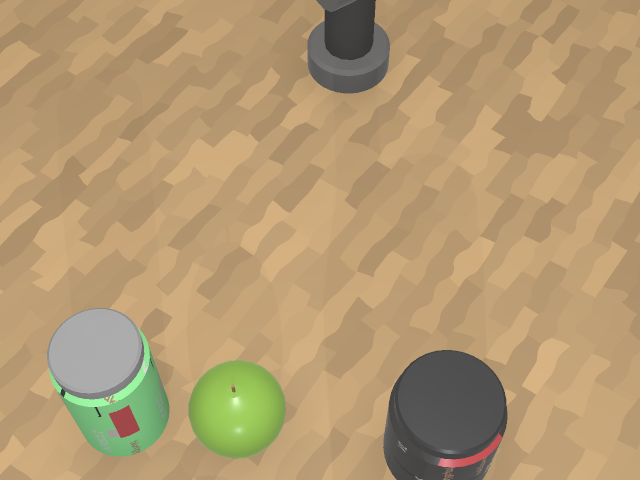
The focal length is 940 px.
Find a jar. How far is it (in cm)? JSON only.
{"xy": [444, 418], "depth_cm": 68.3}
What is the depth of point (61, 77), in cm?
100.1
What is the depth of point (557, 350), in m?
0.83
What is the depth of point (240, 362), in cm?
75.6
